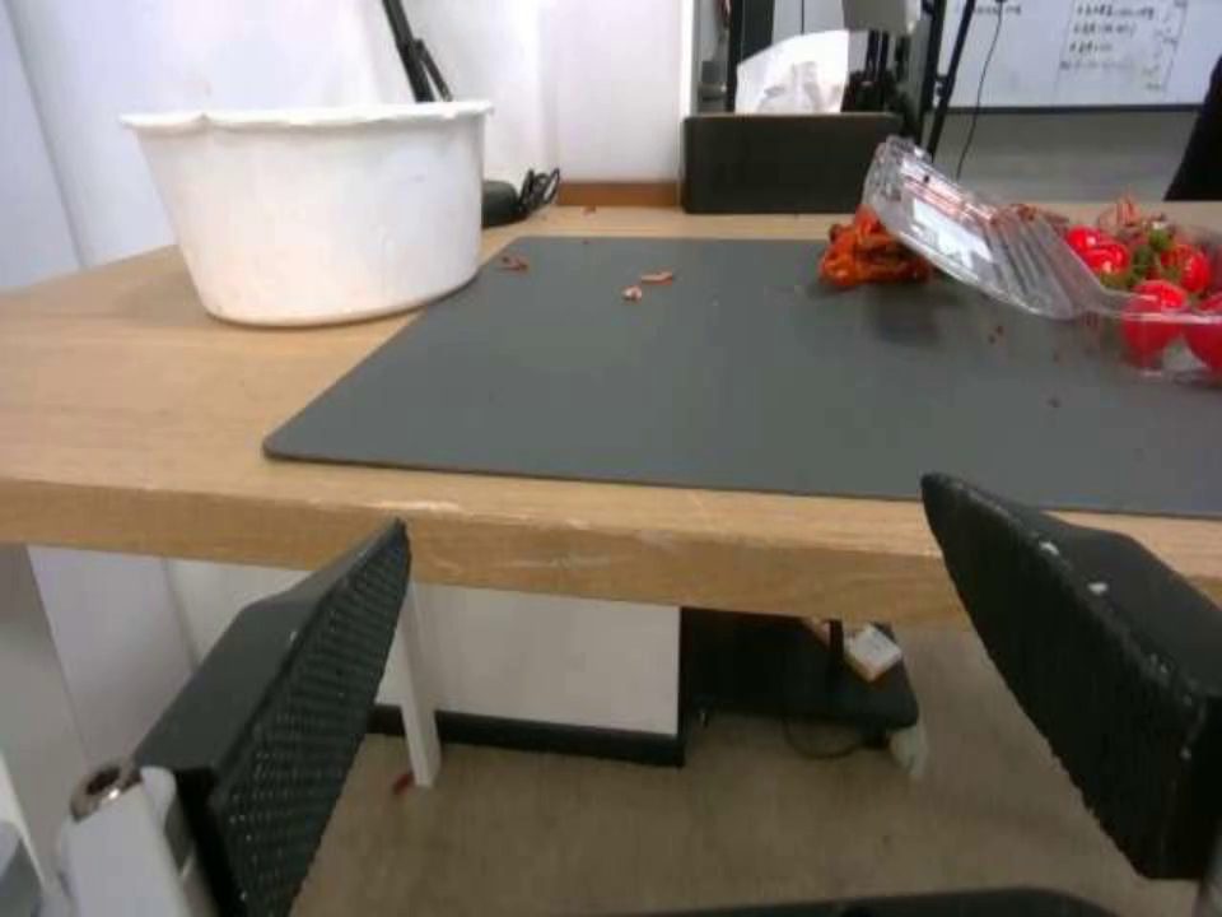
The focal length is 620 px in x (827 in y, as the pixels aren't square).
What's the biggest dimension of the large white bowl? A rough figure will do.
It's 195 mm long.
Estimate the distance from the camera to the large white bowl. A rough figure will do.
Its depth is about 359 mm.
